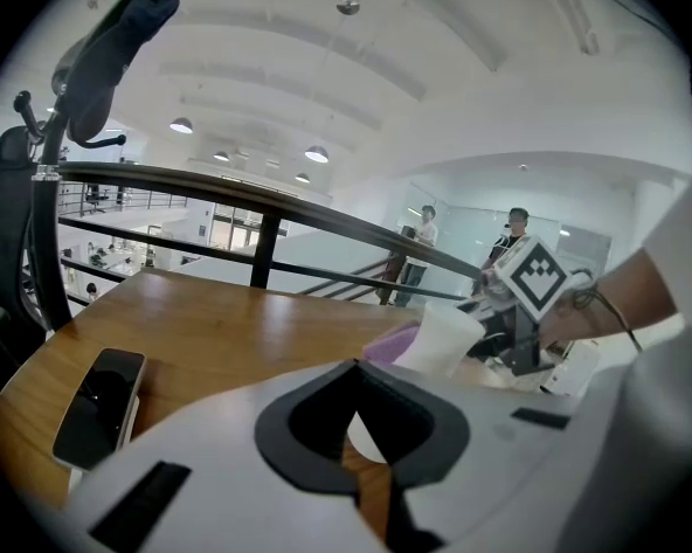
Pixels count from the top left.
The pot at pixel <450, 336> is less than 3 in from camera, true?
nope
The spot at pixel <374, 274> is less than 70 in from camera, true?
nope
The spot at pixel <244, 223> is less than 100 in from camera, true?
nope
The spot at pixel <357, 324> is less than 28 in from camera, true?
yep
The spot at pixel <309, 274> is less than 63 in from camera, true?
yep
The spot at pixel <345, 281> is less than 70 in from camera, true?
yep
